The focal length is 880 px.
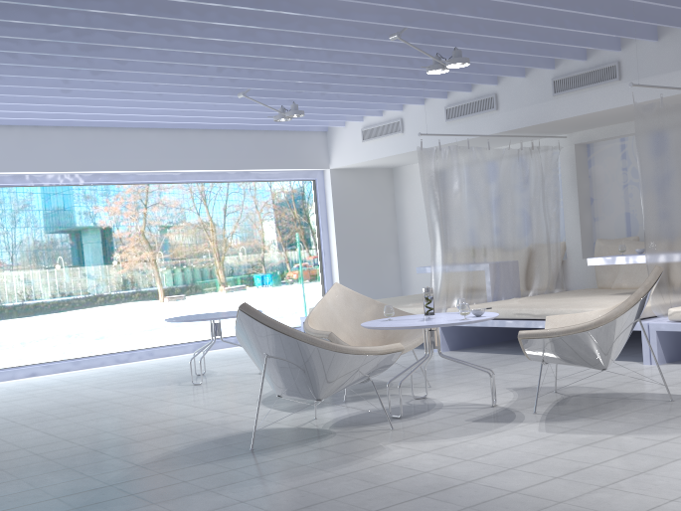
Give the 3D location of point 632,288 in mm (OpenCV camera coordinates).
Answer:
(2759, 315, 8289)

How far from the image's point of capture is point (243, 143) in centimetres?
1010

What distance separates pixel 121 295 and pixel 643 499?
8777mm

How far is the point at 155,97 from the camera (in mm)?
7930

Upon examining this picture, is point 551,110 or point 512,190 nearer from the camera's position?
point 551,110

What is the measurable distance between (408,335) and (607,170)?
391cm

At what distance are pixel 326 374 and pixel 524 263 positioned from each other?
462 centimetres

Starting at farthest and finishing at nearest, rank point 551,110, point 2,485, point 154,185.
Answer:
point 154,185 → point 551,110 → point 2,485

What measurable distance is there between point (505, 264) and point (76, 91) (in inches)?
167

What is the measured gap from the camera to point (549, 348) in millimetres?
4740

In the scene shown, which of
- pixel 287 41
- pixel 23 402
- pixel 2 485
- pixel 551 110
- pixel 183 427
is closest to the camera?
pixel 2 485

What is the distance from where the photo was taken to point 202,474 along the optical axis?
4.06 meters

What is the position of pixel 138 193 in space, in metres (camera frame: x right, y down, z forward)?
(-2.55, -0.78, 11.22)

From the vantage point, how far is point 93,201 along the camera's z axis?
1087 centimetres

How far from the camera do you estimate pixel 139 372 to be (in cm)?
833

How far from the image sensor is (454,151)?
321 inches

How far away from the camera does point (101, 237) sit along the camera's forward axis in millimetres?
10906

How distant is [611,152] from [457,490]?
6.29 m

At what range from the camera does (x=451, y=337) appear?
26.2 feet

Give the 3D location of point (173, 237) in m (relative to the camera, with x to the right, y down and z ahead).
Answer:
(-2.17, -0.24, 11.48)

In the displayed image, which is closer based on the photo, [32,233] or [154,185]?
[32,233]

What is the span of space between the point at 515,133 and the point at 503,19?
2.80 meters

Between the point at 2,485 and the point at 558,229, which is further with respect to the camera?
the point at 558,229
